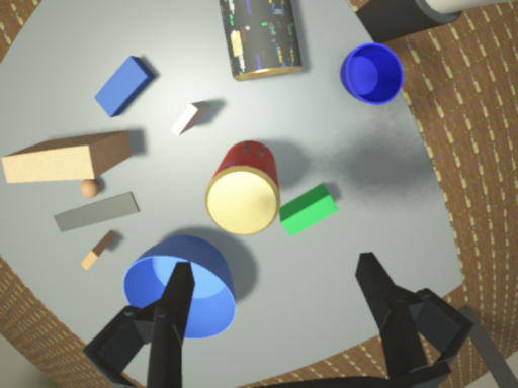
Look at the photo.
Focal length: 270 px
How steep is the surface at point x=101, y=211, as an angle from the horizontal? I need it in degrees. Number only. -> 0
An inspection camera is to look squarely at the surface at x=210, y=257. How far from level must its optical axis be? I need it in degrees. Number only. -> 13
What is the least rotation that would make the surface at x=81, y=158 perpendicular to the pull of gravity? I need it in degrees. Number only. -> 0
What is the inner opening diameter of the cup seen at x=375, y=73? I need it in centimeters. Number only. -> 6
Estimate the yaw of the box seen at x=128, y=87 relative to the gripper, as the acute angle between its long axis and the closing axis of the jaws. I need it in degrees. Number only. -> 37
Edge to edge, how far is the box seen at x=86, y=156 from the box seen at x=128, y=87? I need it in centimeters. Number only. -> 2
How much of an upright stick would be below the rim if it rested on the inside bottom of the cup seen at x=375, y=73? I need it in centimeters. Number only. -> 5
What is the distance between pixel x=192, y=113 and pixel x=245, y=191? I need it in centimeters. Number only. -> 10
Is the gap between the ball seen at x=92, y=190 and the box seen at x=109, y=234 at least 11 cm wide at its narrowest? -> nope
